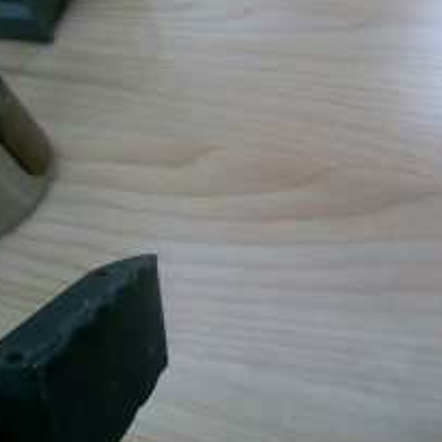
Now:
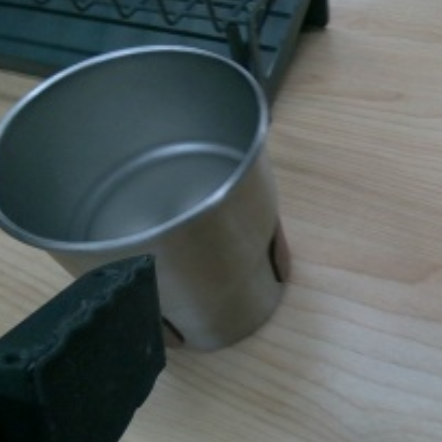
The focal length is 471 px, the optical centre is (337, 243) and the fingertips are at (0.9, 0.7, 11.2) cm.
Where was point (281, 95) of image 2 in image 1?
[67, 15]
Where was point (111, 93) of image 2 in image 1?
out of view
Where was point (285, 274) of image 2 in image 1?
[41, 171]
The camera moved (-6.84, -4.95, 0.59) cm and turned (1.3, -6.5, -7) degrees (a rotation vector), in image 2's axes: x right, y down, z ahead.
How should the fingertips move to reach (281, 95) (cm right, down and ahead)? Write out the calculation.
Same point in image 1: (67, 15)
Lens distortion: small
Corrected for the turn = (67, 15) rotated by (-1.3, 6.5, 7) degrees = (163, 13)
Shift in x = 163 - 281 = -118 px
Pixels from centre = 163 - 337 = -174 px
Depth = (focal length · move right - pixels from centre · move ahead) / shift = (471 · (-6.84) - (-174) · 0.59) / (-118) = (-3221.64 - (-102.66)) / (-118) = -3118.98 / (-118) = 26.4 cm
Right of the camera = (x - centre x) · depth / focal length = (281 - 337) · 26.4 / 471 = -3.1 cm
Down from the camera = (y - centre y) · depth / focal length = (95 - 243) · 26.4 / 471 = -8.3 cm
From the fingertips = (right, down, depth) - fingertips = (-3.1, -8.3, 26.4) - (0.9, 0.7, 11.2) = (-4.0, -9.0, 15.2) cm
If I closed now, would that point be between the fingertips? no
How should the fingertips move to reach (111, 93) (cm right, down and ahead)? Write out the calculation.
Same point in image 1: out of view, so can't triangulate
Depth ≈ 15.4 cm
Right of the camera = (x - centre x) · depth / focal length = (111 - 337) · 15.4 / 471 = -7.4 cm
Down from the camera = (y - centre y) · depth / focal length = (93 - 243) · 15.4 / 471 = -4.9 cm
From the fingertips = (right, down, depth) - fingertips = (-7.4, -4.9, 15.4) - (0.9, 0.7, 11.2) = (-8.3, -5.6, 4.2) cm
If I closed now, would that point be between the fingertips? no
